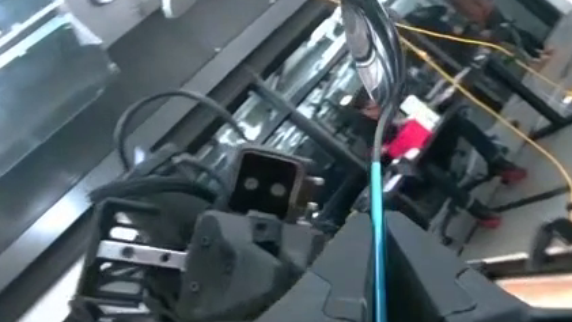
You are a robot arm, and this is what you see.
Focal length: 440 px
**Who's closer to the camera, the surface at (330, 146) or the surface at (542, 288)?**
surface at (542, 288)

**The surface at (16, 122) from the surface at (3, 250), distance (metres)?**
0.94

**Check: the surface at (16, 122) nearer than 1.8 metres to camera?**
No.

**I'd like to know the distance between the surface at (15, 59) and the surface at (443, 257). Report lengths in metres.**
2.73

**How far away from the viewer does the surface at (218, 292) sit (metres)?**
0.24

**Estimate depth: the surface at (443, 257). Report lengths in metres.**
0.08

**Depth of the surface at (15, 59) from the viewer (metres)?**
2.36

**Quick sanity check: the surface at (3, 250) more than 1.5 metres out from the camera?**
Yes.

